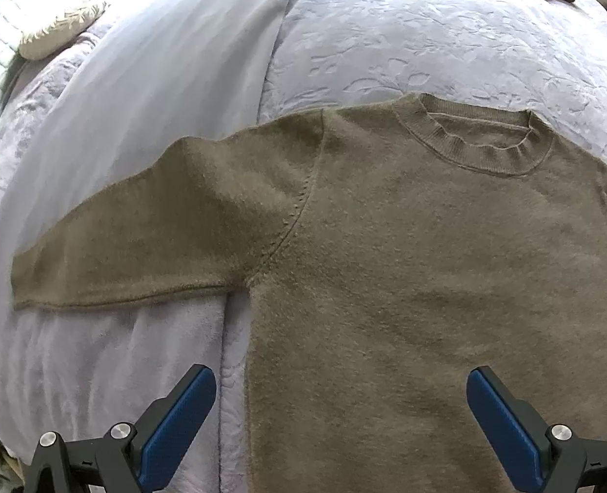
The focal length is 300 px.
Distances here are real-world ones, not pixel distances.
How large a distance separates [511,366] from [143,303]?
1.081 feet

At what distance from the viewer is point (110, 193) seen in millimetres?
278

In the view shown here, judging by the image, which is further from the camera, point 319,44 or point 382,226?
point 319,44

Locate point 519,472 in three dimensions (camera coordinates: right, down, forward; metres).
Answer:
(0.059, 0.063, 0.049)

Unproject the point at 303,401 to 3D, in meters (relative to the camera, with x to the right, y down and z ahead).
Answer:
(-0.002, 0.117, 0.207)

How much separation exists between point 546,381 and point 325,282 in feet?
0.706

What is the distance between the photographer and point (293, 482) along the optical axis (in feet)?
0.592

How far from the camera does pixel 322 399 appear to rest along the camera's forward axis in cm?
20.5

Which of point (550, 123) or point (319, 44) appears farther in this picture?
point (319, 44)

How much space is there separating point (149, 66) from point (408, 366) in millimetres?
516

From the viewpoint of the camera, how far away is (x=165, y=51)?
362mm

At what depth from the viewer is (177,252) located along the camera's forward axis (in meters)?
0.256

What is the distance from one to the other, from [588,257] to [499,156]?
0.141 m

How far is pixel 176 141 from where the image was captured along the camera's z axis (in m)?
0.251

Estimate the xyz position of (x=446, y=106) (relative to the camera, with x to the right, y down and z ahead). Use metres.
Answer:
(0.150, -0.158, 0.277)

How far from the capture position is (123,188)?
277 mm

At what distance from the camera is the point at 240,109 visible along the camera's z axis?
30.8 cm

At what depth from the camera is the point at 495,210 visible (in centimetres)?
23.4

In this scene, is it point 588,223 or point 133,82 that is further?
point 133,82

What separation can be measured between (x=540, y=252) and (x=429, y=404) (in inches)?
6.77

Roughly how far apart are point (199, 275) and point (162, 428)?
0.186 metres
